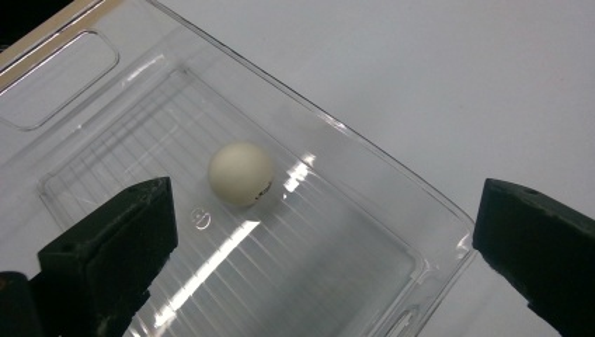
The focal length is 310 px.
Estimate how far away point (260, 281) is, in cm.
19.2
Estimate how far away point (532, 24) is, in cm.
23.9
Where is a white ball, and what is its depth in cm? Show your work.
Position in the image: (240, 164)
Endpoints: (218, 195), (262, 151)
Size in pixels = sqrt((262 - 218)^2 + (195 - 151)^2) = 62 px
Real size ≈ 4.0 cm
Distance = focal length * real size / size in pixels = 310 * 4.0 / 62 = 20.0 cm
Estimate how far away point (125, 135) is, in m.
0.25
